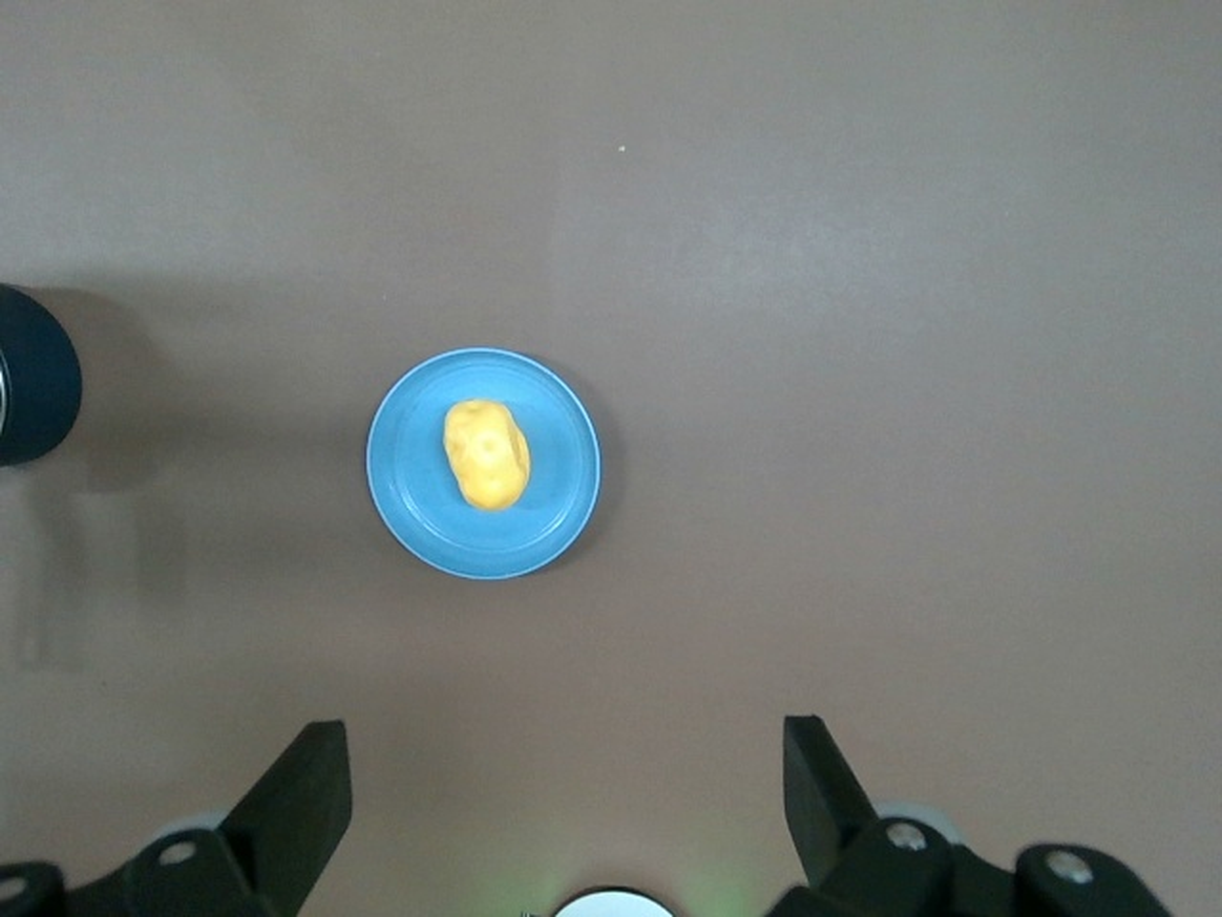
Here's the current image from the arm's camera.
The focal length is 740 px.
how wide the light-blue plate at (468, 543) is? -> 19.7 cm, roughly.
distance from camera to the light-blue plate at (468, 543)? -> Maybe 64.7 cm.
